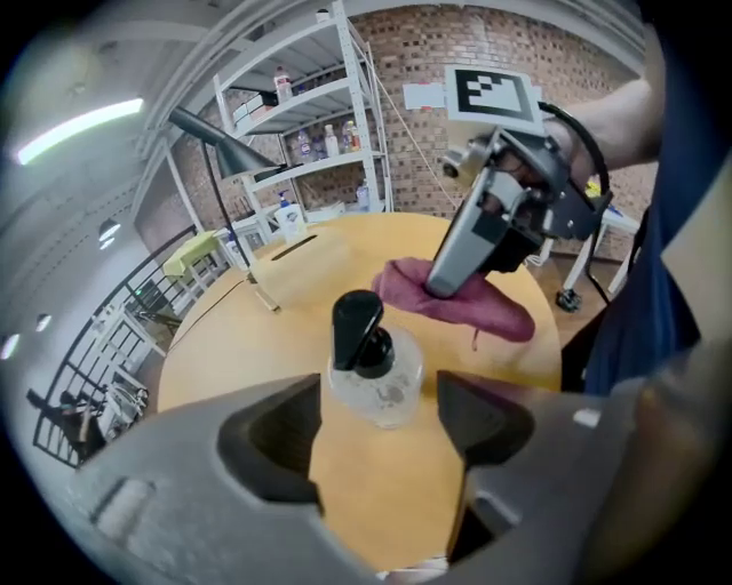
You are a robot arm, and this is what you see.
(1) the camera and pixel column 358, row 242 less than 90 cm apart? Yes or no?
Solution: Yes.
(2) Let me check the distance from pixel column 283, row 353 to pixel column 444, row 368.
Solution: The 3D distance between pixel column 283, row 353 and pixel column 444, row 368 comes to 0.244 m.
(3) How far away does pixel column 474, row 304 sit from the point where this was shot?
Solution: From the lens, pixel column 474, row 304 is about 0.119 m away.
